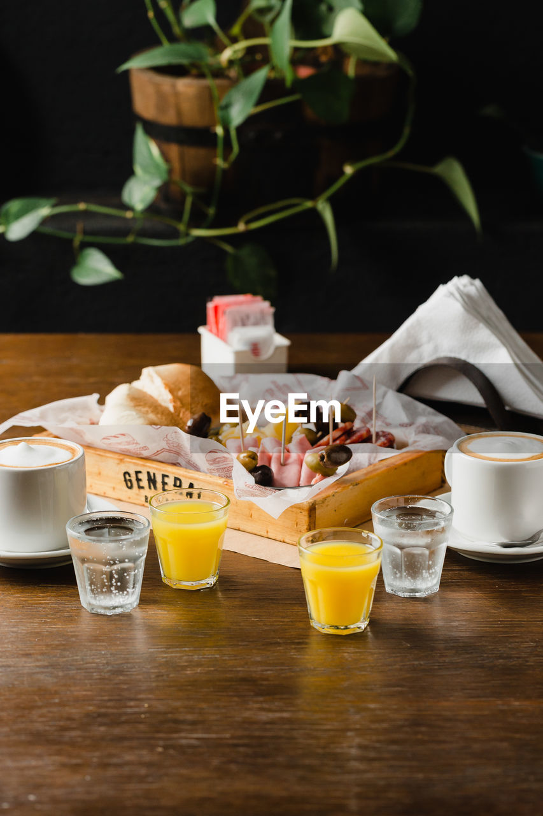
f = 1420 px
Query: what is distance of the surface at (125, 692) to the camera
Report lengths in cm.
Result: 85.1
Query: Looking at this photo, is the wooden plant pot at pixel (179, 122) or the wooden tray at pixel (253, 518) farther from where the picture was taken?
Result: wooden plant pot
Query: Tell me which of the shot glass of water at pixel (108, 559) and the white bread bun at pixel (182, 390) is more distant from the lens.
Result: white bread bun
